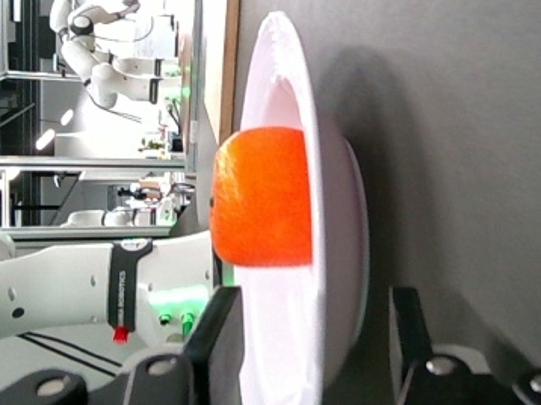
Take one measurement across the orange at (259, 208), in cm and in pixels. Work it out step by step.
Real size ≈ 6.2 cm
Endpoints: (257, 128), (262, 267)
Apparent size = √((262 − 257)² + (267 − 128)²) = 139 px
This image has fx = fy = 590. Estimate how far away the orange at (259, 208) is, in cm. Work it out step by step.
Distance = focal length × real size ÷ apparent size = 590 × 6.2 ÷ 139 = 26.3 cm
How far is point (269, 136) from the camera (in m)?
0.264
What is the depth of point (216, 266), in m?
0.827
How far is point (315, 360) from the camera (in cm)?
18.0
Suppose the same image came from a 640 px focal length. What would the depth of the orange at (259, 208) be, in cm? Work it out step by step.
Distance = focal length × real size ÷ apparent size = 640 × 6.2 ÷ 139 = 28.5 cm
